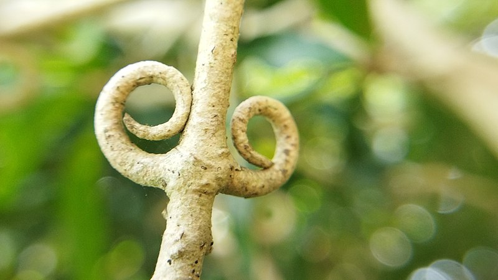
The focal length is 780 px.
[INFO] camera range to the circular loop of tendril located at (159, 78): 13 centimeters
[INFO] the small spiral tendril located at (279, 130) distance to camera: 14 centimeters
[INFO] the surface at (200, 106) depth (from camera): 12 centimeters
